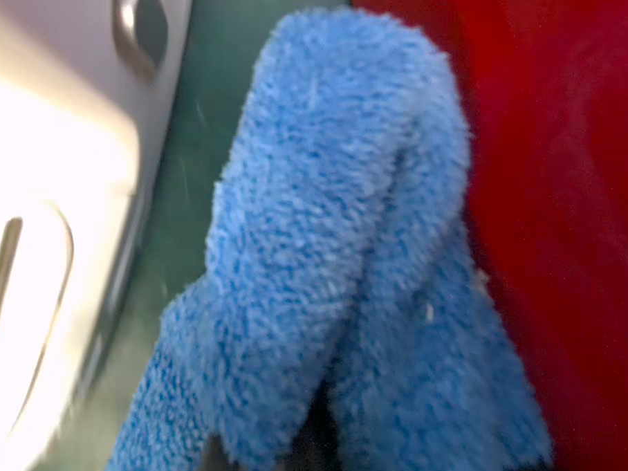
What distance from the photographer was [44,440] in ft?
0.369

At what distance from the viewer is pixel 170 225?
0.133m

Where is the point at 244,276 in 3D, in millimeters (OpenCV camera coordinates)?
(-14, 7, 90)

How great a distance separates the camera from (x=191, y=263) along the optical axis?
13.4cm

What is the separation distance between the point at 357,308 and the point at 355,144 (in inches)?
1.19

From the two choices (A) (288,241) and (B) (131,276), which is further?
(B) (131,276)

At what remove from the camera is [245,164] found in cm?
9.4

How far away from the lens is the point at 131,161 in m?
0.109

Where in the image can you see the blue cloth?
(337,189)

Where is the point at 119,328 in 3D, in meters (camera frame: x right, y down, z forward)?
(-0.056, 0.024, 0.130)

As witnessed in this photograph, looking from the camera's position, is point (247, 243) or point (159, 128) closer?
point (247, 243)

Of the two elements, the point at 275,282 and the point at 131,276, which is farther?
the point at 131,276

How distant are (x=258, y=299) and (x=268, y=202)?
0.017 metres

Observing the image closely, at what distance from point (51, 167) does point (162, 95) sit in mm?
33

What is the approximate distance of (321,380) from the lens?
96 mm

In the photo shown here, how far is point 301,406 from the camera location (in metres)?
0.089

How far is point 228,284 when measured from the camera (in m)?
0.091

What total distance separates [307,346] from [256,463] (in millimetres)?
20
